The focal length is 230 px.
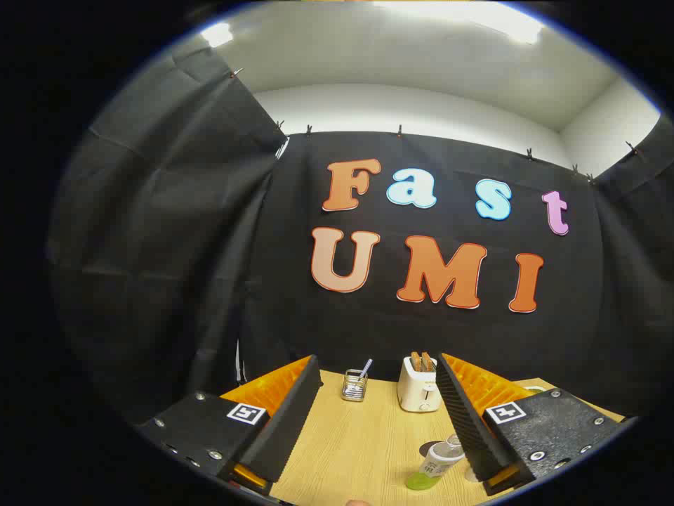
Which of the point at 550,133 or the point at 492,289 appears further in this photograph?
the point at 550,133

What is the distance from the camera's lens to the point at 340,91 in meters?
1.611

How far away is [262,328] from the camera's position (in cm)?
97.9

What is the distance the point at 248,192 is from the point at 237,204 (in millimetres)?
113

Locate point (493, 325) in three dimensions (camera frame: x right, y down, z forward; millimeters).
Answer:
(641, 348, 756)

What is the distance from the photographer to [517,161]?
3.227 feet

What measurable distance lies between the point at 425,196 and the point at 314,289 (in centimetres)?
70.7

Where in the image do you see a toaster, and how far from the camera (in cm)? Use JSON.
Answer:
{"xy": [418, 385], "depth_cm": 48.7}

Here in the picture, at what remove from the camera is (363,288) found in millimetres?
933

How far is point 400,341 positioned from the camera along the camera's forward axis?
832 mm

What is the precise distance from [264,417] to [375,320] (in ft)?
2.846

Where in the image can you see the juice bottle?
(435, 463)

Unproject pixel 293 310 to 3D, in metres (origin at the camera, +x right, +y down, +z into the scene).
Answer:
(-0.202, 0.286, 0.983)

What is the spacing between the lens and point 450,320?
0.807 meters

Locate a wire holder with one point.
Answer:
(354, 386)

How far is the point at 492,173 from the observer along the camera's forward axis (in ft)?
3.232

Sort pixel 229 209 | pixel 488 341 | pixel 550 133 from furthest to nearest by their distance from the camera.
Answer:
pixel 550 133 > pixel 229 209 > pixel 488 341

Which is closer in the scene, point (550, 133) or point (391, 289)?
point (391, 289)

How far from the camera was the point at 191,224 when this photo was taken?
0.750 m

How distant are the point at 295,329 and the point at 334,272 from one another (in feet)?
1.122
